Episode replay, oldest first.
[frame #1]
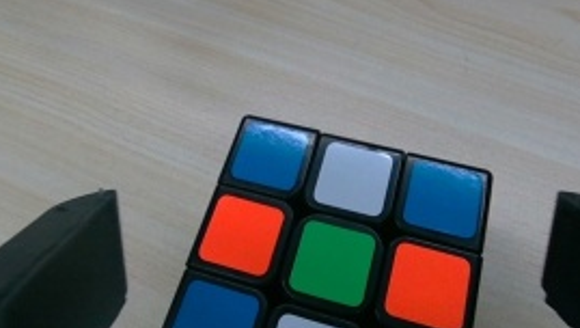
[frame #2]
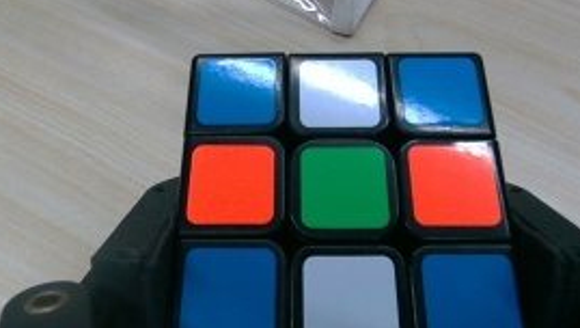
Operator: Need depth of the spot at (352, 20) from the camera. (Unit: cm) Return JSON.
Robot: {"result_cm": 20.8}
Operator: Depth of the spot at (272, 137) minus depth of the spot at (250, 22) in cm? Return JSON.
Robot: {"result_cm": -12.4}
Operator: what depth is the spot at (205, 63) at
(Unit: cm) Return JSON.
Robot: {"result_cm": 9.8}
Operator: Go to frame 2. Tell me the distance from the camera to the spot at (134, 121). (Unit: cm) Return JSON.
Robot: {"result_cm": 19.1}
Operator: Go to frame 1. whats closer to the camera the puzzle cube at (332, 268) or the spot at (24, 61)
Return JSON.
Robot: {"result": "puzzle cube at (332, 268)"}
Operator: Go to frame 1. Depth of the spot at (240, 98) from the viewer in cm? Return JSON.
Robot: {"result_cm": 17.7}
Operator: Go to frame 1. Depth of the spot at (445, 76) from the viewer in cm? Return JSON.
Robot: {"result_cm": 17.7}
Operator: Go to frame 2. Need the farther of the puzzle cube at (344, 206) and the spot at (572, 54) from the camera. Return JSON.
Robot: {"result": "spot at (572, 54)"}
